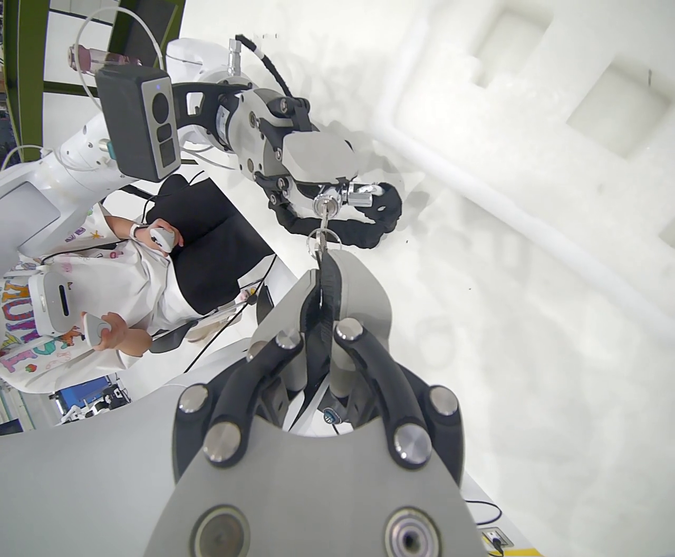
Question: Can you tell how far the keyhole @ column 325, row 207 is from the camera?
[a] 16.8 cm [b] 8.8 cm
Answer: [a]

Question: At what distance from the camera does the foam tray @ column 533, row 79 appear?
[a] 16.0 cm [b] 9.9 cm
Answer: [a]

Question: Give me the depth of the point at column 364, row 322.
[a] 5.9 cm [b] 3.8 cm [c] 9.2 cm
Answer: [c]

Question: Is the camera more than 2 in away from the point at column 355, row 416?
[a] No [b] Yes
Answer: [b]

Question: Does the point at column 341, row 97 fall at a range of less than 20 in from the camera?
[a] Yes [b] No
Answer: [a]

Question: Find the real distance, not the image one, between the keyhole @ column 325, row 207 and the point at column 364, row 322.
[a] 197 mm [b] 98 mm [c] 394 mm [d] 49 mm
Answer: [b]

